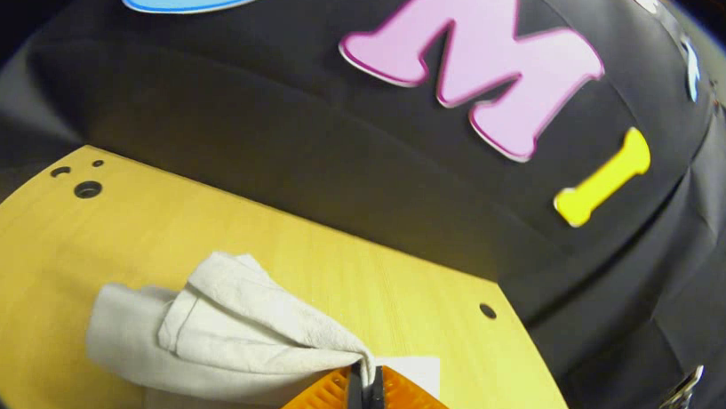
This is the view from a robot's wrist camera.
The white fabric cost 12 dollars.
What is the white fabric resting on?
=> The white fabric is on a yellow wooden surface.
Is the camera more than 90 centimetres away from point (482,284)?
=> No.
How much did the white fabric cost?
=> 12 dollars
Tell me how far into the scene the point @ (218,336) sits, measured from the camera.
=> 11.9 centimetres.
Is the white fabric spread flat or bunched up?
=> Bunched
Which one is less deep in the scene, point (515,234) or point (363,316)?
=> Point (363,316).
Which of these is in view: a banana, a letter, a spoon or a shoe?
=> Letter
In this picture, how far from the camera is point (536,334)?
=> 74.8 centimetres.
